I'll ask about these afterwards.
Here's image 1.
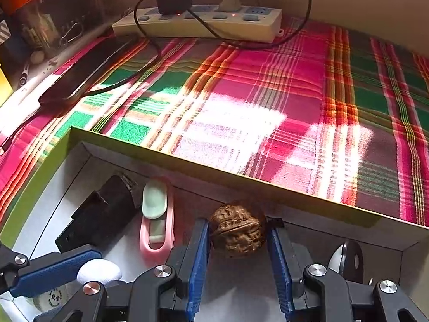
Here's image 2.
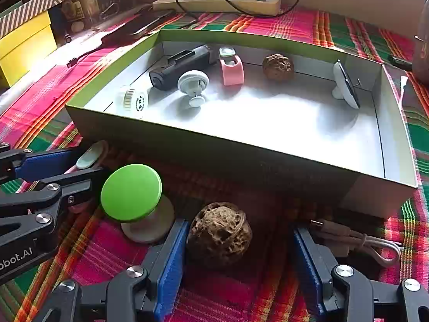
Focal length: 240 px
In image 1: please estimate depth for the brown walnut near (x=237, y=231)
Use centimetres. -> 10.8 cm
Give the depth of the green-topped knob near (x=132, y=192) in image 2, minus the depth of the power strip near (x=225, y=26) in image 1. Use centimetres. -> -15.1 cm
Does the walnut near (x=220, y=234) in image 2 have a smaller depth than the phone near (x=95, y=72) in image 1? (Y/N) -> Y
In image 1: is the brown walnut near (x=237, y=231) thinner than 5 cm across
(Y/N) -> Y
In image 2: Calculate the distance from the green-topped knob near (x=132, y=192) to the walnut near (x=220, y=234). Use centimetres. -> 4.7 cm
